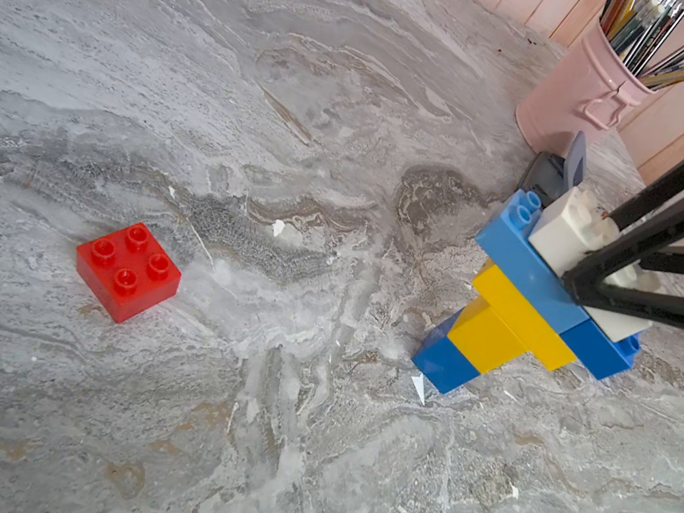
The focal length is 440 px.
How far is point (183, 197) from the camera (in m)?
0.252
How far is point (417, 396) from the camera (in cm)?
28.5
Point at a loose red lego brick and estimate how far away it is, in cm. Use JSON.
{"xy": [127, 269], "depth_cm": 19.8}
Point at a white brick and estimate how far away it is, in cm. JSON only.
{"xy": [562, 236], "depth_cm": 19.3}
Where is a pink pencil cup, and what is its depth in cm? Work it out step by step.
Pixel: (582, 102)
Edge pixels: (550, 72), (603, 130)
Apparent size = √((603 - 550)² + (130 - 72)²) = 79 px
Real size ≈ 8.0 cm
Distance = focal length · real size / apparent size = 440 · 8.0 / 79 = 44.6 cm
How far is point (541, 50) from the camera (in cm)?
64.7
